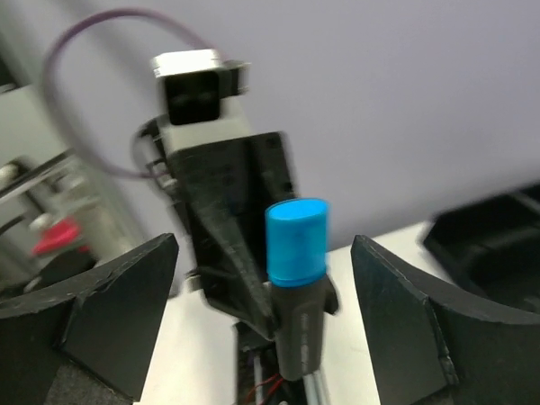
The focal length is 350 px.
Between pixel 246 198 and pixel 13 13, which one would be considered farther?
pixel 13 13

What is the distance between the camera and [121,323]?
100 mm

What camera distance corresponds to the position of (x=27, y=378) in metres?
0.065

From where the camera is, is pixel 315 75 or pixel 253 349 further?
pixel 315 75

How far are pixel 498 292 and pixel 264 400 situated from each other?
397 millimetres

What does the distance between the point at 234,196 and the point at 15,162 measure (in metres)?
1.337

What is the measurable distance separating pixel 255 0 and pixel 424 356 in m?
0.648

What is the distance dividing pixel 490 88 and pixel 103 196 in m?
0.816

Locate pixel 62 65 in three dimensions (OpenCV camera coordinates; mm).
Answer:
(-371, -245, 627)

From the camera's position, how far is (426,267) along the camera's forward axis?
64.9cm

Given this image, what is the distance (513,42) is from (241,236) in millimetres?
741

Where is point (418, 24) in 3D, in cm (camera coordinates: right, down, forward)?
(27.2, -32.5, 63.1)

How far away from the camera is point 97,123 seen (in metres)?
0.677

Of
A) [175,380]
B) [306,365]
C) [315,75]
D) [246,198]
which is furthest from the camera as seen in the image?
[315,75]

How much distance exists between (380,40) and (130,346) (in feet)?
2.224

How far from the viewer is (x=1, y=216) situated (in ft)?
7.117

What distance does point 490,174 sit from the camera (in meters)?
0.779

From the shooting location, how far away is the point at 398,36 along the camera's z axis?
63.8cm

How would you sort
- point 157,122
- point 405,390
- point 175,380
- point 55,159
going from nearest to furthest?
point 405,390, point 157,122, point 175,380, point 55,159

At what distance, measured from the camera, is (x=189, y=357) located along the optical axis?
0.646 meters

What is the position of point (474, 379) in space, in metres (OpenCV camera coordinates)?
(0.035, 0.030, 0.059)

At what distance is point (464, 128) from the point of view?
72.7 centimetres

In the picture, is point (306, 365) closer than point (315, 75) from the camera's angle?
Yes
